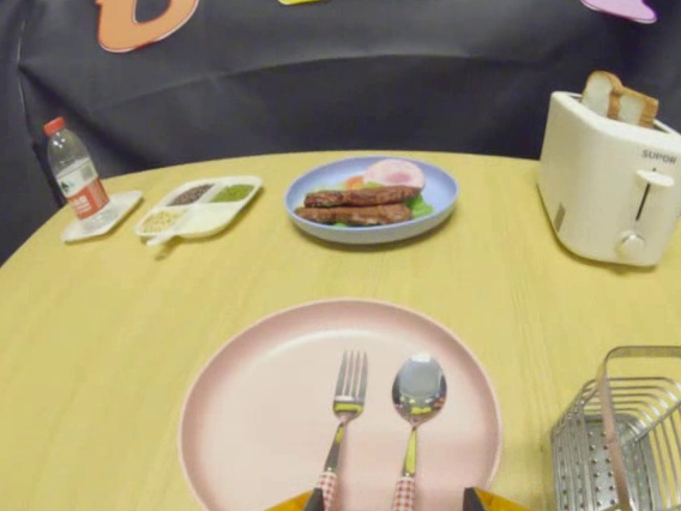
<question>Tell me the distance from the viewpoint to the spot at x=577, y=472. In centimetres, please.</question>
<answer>14.4 centimetres</answer>
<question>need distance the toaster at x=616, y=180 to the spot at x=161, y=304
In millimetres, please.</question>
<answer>456 millimetres</answer>
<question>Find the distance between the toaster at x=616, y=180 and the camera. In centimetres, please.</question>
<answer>27.8 centimetres</answer>
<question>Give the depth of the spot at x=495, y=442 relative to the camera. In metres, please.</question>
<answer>0.181 metres</answer>
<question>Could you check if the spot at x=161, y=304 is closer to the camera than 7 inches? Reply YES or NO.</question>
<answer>NO</answer>
